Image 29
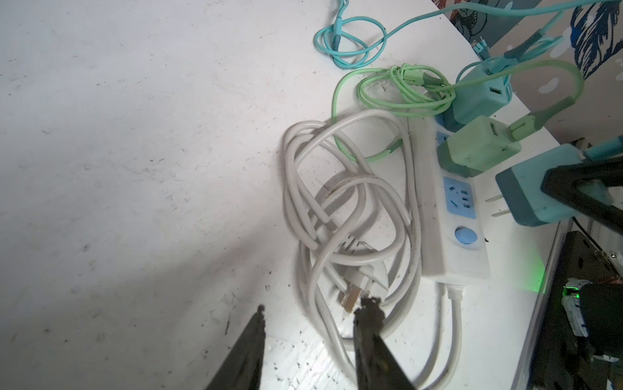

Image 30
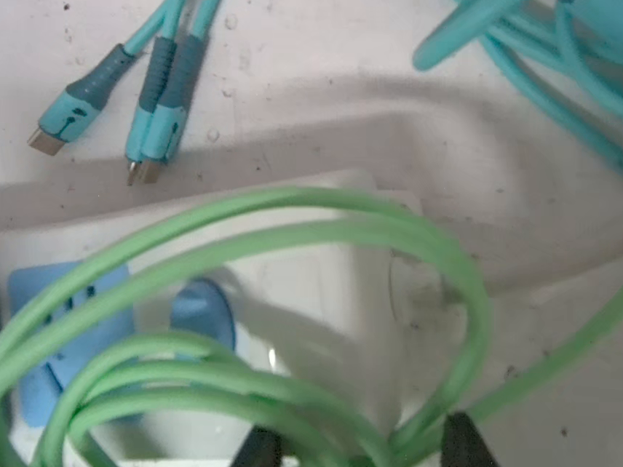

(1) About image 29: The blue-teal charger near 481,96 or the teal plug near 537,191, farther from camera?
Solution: the blue-teal charger
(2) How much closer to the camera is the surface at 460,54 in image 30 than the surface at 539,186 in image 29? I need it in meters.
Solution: 0.050 m
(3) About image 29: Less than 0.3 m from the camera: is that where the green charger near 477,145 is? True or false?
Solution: true
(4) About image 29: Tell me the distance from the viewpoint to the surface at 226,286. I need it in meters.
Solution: 0.152 m
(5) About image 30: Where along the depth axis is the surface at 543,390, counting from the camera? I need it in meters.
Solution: 0.113 m
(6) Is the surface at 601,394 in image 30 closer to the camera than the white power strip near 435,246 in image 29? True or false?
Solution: true
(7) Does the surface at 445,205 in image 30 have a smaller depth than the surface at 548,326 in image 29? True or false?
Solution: true
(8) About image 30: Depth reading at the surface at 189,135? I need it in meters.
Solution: 0.139 m
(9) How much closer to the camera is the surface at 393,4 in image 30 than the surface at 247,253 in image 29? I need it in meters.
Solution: 0.049 m
